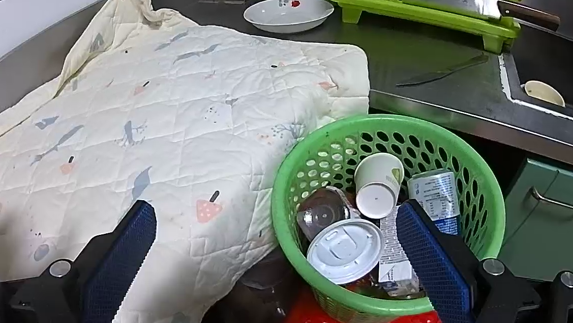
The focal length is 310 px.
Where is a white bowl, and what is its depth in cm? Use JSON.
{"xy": [289, 14], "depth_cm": 66.4}
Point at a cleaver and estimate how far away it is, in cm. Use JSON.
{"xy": [473, 6], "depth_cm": 43.6}
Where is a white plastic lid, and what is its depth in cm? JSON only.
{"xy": [343, 252], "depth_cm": 33.1}
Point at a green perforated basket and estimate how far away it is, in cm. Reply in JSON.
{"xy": [478, 178], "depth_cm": 32.2}
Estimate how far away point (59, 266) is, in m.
0.065
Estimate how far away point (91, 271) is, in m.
0.066
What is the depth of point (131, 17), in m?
0.648
